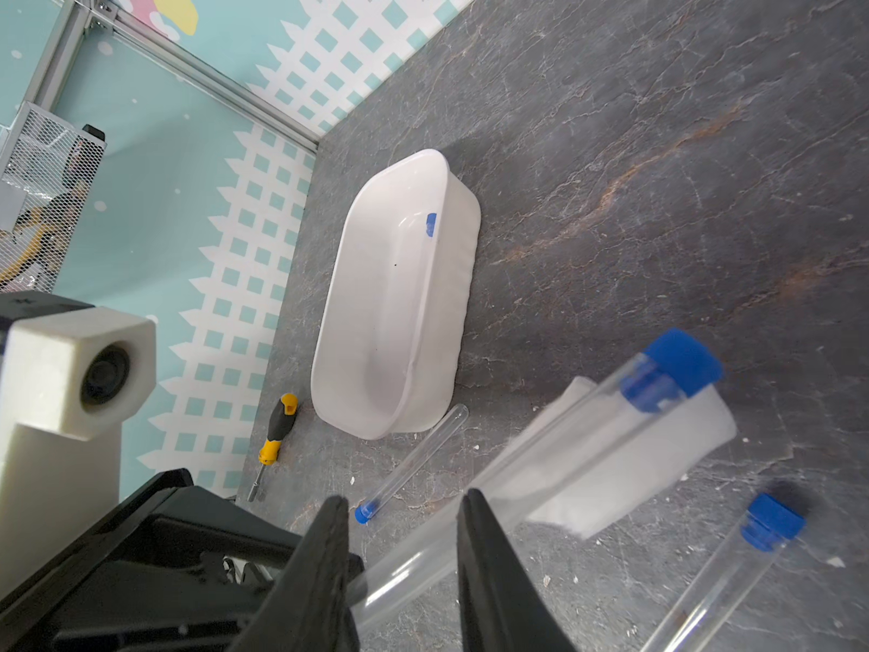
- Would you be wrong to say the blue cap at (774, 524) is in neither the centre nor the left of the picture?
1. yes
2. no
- 2. no
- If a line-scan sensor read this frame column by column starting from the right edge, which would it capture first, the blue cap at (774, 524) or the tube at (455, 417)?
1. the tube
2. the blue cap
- 2. the blue cap
